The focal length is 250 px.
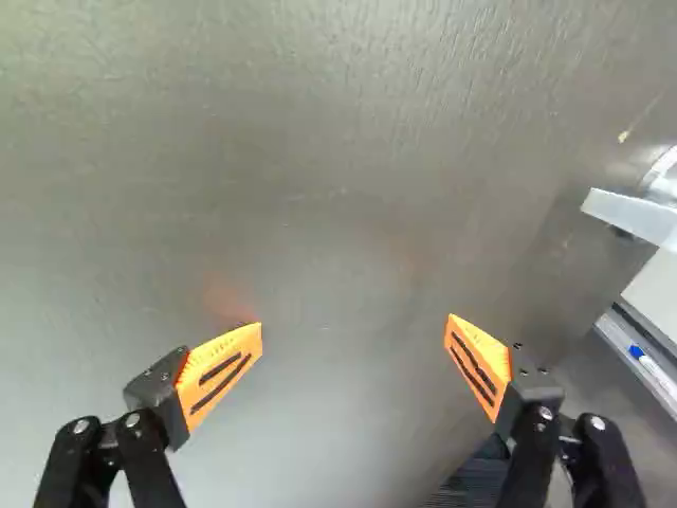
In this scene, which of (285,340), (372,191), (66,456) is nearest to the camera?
(66,456)

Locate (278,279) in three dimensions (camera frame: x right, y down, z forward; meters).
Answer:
(-0.046, 0.010, 0.171)

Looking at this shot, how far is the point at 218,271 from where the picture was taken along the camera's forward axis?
0.152 metres

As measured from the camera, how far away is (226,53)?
0.334 ft

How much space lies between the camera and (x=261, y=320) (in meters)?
0.184

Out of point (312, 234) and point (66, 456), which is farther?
point (312, 234)

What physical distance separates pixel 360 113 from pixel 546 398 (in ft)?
0.490

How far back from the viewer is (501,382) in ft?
0.390

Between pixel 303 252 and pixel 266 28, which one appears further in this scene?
pixel 303 252

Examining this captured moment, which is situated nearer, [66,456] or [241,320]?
[66,456]

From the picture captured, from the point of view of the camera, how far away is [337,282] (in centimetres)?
18.4

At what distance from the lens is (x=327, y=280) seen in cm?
18.2

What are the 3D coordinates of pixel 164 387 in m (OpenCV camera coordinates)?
(-0.077, 0.052, 0.106)

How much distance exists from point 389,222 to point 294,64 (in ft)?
0.331

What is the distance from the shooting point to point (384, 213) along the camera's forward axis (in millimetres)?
168

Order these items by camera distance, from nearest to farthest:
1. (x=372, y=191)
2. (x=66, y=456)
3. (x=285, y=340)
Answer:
(x=66, y=456) → (x=372, y=191) → (x=285, y=340)

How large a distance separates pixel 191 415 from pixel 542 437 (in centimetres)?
14.9

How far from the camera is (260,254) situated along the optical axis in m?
0.157

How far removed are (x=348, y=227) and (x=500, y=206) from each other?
113 mm

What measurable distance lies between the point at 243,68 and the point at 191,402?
15.2 centimetres

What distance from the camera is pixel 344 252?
17.5 centimetres

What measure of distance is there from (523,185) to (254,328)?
21.3cm

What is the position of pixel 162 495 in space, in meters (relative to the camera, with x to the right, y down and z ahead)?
(-0.056, 0.070, 0.075)
